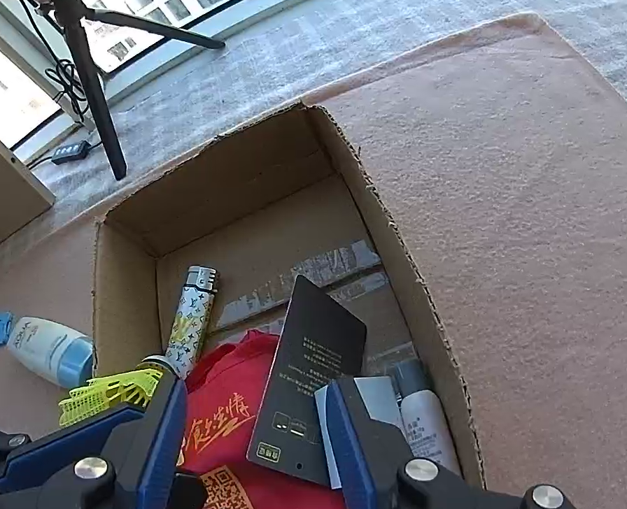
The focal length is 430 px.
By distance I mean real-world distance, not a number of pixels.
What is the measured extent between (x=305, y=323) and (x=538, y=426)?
13.0 cm

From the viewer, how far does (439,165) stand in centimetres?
27.1

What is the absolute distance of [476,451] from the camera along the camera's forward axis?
0.133 m

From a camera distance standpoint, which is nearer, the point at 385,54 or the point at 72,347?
the point at 72,347

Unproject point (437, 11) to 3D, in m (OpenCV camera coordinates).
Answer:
(0.125, -0.231, 0.355)

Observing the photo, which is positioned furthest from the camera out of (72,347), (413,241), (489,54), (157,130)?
(157,130)

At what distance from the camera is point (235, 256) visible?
0.944ft

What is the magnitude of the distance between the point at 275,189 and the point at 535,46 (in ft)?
0.808

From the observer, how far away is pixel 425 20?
353 millimetres

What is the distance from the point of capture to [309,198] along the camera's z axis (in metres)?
0.288

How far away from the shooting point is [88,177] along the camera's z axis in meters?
0.424

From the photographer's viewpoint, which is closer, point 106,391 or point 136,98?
point 106,391

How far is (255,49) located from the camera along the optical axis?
1.384ft

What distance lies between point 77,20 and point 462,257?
0.383 meters

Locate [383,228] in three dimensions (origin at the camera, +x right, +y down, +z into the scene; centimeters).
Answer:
(3.4, -1.3, 21.0)

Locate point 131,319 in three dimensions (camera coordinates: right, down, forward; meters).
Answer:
(-0.115, 0.041, 0.254)

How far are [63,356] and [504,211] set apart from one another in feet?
1.032

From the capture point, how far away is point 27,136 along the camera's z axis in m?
0.507

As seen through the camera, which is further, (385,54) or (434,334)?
(385,54)

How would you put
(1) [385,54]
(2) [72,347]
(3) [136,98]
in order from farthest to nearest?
(3) [136,98], (1) [385,54], (2) [72,347]

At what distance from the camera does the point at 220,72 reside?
0.426 m

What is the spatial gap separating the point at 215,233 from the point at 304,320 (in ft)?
0.420

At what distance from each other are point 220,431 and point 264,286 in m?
0.109
